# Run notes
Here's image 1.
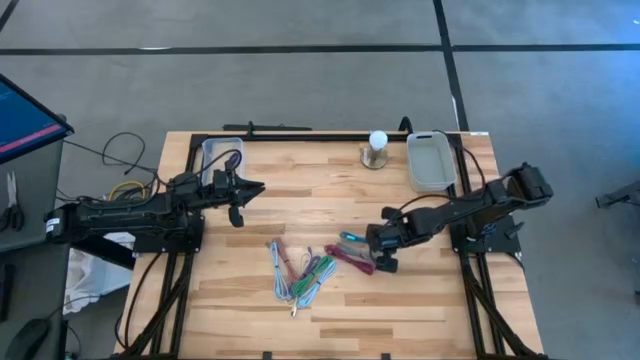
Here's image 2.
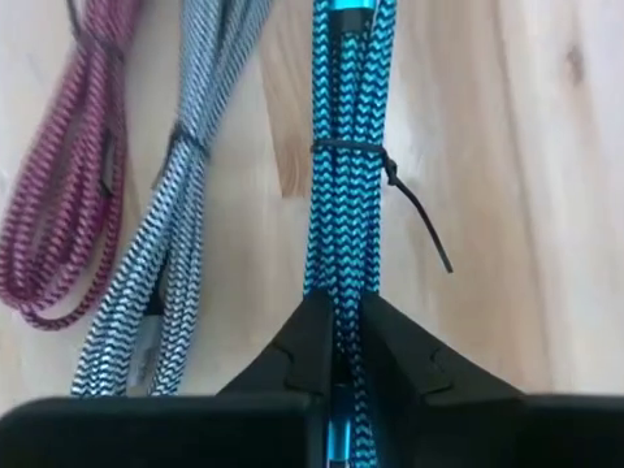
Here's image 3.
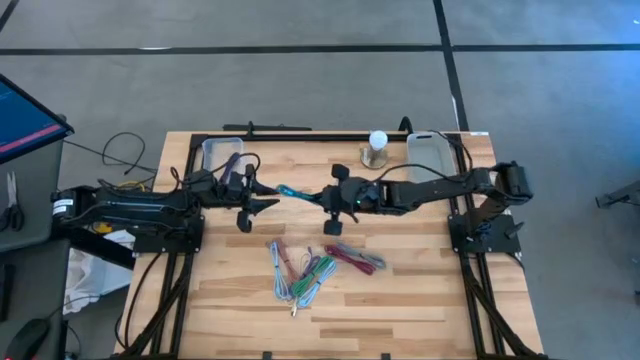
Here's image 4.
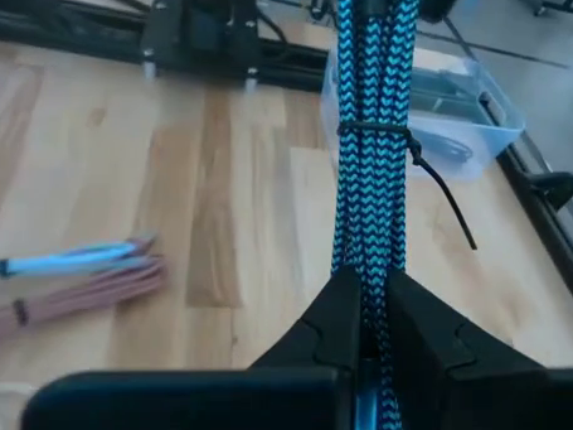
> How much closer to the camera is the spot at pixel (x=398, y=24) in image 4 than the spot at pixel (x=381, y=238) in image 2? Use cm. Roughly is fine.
4 centimeters
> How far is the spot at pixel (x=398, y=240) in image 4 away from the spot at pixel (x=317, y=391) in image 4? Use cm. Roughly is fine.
around 7 centimeters
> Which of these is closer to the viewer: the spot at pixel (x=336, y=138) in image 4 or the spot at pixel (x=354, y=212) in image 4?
the spot at pixel (x=354, y=212) in image 4
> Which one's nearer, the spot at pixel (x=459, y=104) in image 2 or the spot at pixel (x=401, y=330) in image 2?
the spot at pixel (x=401, y=330) in image 2
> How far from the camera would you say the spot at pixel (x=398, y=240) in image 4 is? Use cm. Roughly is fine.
around 10 centimeters
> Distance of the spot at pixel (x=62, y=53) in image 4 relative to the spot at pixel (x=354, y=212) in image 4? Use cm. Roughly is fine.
around 45 centimeters
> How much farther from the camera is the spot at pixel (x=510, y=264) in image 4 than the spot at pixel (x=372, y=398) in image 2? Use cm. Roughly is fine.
29 centimeters
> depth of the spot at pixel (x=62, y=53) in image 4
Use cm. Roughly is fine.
around 45 centimeters
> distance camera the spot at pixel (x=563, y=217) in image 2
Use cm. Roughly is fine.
around 14 centimeters
